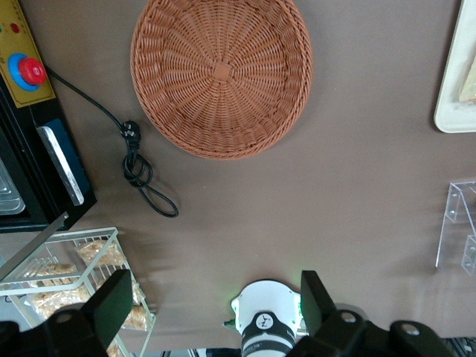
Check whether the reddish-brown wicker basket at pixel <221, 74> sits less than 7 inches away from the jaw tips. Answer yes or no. no
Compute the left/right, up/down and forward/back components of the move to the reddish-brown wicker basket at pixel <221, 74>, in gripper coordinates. 0.7 inches left, 7.2 inches up, 14.8 inches forward
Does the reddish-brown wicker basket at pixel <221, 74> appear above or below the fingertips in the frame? above
